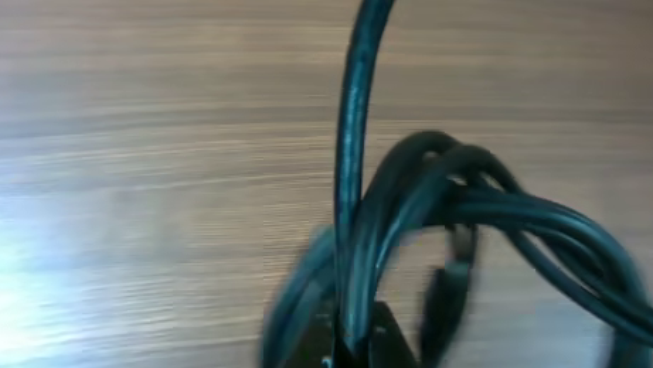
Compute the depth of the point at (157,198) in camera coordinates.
about 32.1 centimeters
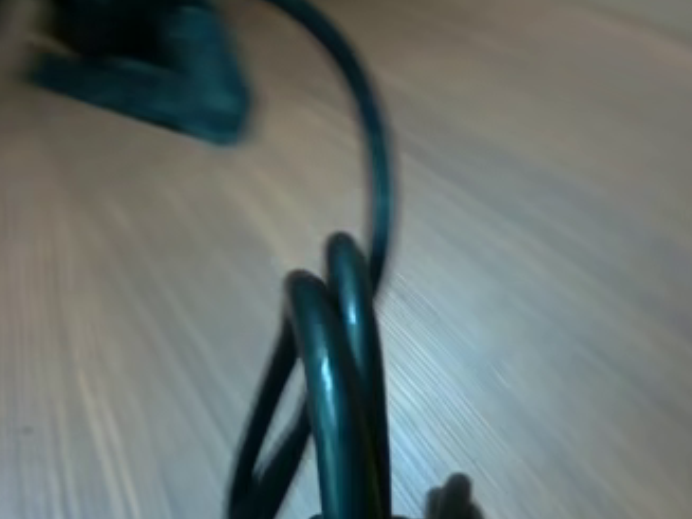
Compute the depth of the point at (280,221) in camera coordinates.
about 50.9 centimeters
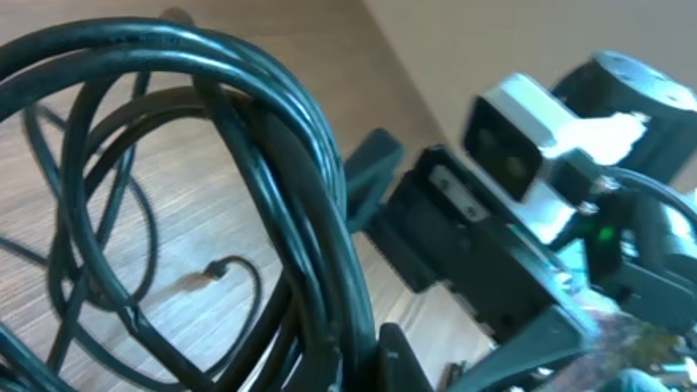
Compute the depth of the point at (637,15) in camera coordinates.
about 76.5 centimeters
